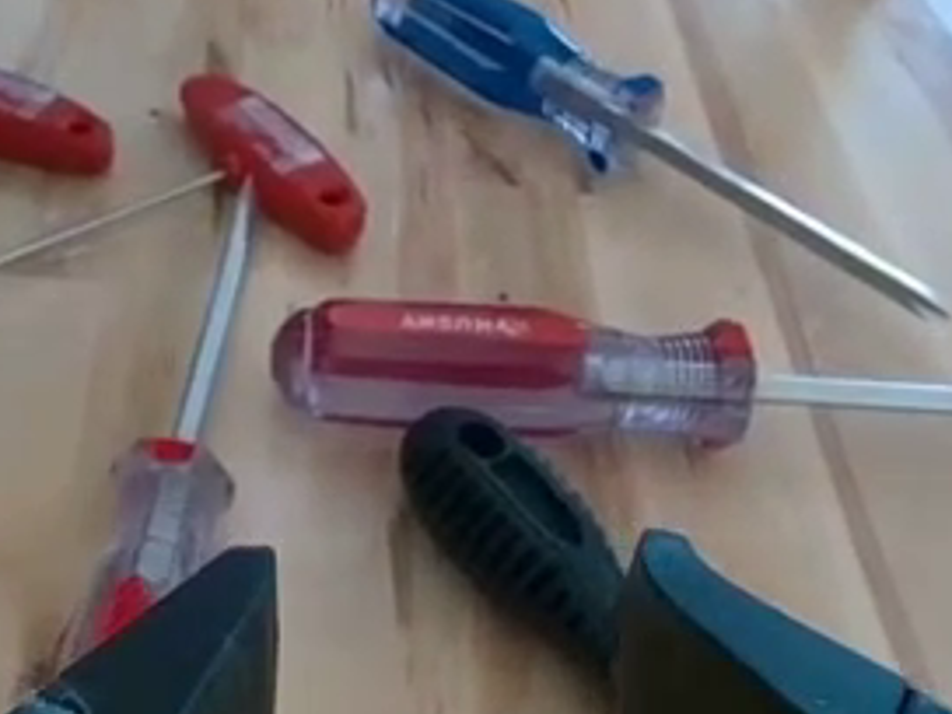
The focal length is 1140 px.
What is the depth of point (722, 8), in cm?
43.0
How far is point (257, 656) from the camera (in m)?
0.088
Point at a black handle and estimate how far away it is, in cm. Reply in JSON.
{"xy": [516, 530], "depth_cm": 22.1}
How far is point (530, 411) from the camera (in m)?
0.254
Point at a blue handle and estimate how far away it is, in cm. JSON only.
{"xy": [474, 33], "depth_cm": 35.6}
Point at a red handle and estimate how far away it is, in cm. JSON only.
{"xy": [15, 120], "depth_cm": 31.1}
